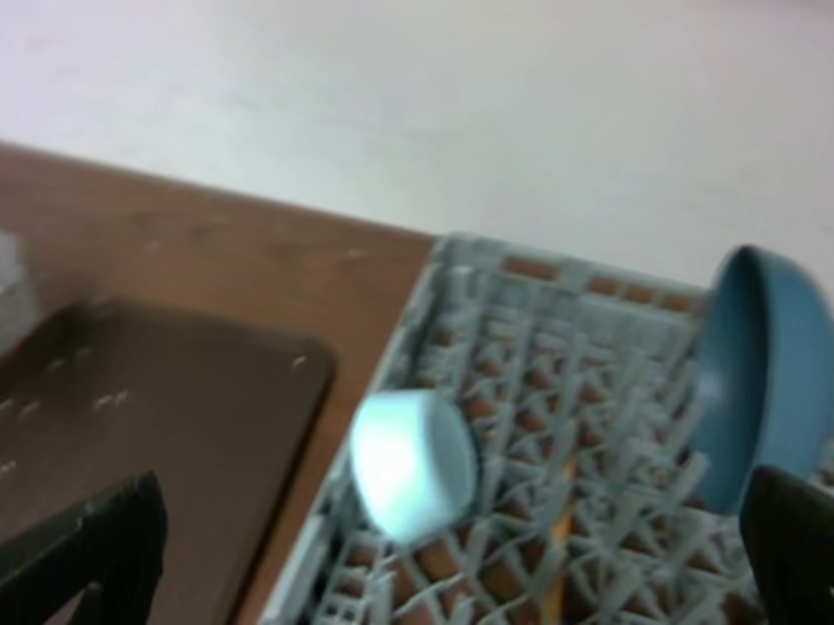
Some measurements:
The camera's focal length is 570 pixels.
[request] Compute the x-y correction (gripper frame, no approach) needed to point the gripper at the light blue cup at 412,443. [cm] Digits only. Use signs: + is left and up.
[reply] [+3.1, -17.4]
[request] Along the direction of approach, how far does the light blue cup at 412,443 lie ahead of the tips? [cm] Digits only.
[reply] 24.3
